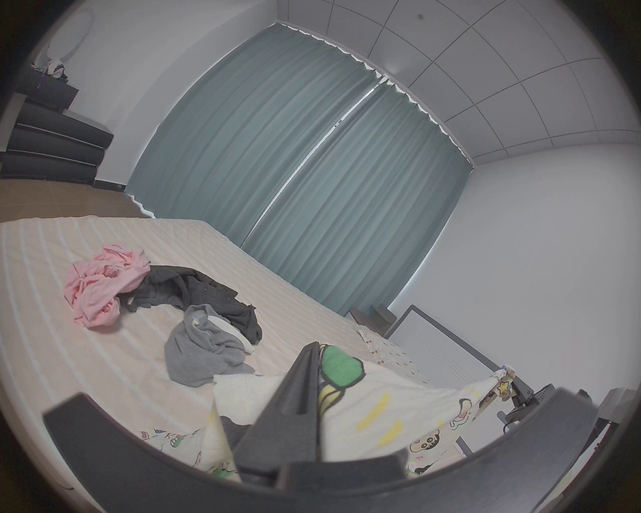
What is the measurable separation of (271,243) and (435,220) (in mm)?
1799

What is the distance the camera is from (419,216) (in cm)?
169.4

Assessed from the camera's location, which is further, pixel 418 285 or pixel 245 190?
pixel 418 285

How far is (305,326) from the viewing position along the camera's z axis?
872mm

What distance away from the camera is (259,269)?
1194mm

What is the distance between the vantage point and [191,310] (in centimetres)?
35.6

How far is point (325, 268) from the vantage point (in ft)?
5.431

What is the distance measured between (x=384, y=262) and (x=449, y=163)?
1517 millimetres

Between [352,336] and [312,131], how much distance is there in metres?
1.791

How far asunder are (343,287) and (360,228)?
0.605 meters

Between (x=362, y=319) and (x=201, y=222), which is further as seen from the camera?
(x=362, y=319)

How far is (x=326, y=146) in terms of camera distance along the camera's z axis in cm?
146.0

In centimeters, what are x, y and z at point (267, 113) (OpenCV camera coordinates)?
(-49.9, -138.3, 134.1)

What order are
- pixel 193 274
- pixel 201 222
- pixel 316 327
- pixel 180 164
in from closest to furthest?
pixel 193 274, pixel 316 327, pixel 201 222, pixel 180 164

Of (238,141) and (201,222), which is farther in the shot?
(238,141)

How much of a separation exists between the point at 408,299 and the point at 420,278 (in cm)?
26.4

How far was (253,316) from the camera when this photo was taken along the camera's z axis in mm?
502

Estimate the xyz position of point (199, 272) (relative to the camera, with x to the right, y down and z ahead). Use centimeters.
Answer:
(-38.7, 5.2, 49.1)

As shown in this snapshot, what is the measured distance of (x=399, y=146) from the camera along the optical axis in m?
1.539

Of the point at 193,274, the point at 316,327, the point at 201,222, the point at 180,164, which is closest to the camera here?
the point at 193,274

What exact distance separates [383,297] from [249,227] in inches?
61.10

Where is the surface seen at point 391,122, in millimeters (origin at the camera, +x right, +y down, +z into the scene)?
(773, -1437, 1486)

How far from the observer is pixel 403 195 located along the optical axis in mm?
1631
